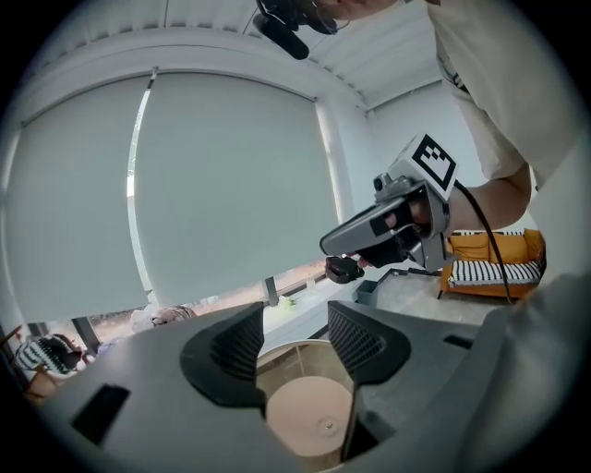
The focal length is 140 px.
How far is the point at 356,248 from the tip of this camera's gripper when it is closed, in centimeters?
8.0

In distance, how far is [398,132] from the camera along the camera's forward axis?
4.992 ft

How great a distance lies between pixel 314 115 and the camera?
1.35 metres

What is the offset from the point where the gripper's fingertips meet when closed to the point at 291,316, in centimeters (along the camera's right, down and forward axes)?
(-4.7, 57.5, 87.2)

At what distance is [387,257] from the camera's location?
176 mm

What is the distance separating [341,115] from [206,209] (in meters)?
1.79

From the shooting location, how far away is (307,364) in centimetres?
77.8

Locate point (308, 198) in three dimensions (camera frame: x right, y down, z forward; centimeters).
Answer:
(11.8, -34.7, 128.7)

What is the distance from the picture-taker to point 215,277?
33.50 inches

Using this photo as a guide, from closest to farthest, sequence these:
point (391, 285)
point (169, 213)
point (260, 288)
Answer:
1. point (169, 213)
2. point (260, 288)
3. point (391, 285)

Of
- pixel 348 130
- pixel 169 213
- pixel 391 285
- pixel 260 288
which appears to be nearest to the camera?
pixel 169 213

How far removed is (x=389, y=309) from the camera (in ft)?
4.13

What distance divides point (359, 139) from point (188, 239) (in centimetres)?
213.1

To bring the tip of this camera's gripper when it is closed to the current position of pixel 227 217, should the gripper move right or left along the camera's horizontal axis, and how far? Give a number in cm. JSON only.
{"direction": "left", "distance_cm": 48.0}

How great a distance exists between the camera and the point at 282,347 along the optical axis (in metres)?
0.64

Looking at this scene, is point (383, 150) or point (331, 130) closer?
point (331, 130)

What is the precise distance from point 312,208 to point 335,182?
47.4cm

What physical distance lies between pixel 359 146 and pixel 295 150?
92.2cm

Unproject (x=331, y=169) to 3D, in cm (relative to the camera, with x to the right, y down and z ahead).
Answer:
(40.5, -74.6, 147.7)

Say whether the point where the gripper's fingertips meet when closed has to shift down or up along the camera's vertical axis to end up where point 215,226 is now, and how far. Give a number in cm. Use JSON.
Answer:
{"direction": "up", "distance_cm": 10.7}

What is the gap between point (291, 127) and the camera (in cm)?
117.5

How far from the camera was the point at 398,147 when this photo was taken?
1596 millimetres

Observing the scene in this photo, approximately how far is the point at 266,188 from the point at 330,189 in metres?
0.73

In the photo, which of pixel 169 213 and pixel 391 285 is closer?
pixel 169 213

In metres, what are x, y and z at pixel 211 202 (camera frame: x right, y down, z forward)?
(-0.567, -0.214, 0.831)

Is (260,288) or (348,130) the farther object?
(348,130)

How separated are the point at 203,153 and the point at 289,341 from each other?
1.51m
